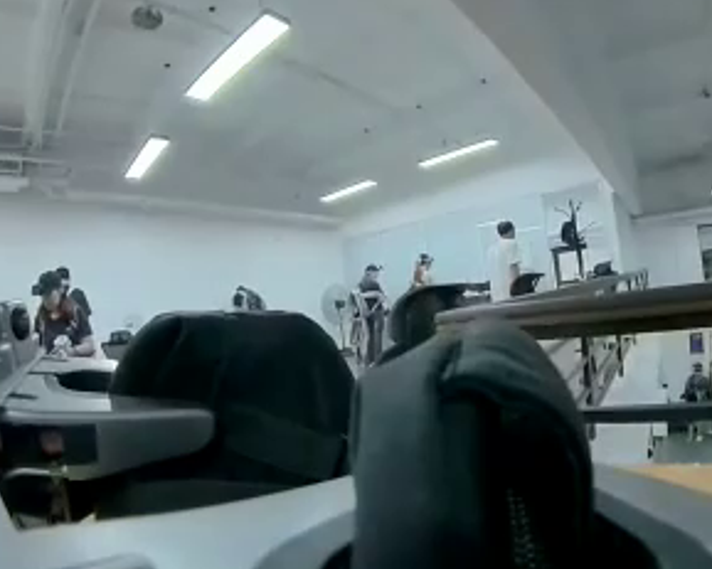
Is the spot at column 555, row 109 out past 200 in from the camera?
no
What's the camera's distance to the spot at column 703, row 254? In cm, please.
Looks like 467.4 cm.
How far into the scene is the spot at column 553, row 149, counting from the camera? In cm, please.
I'd estimate 463.4 cm.
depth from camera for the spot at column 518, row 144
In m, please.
4.961 m, roughly.
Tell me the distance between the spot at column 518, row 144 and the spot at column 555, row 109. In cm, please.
It comes to 331.3 cm.
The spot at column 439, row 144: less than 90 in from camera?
no
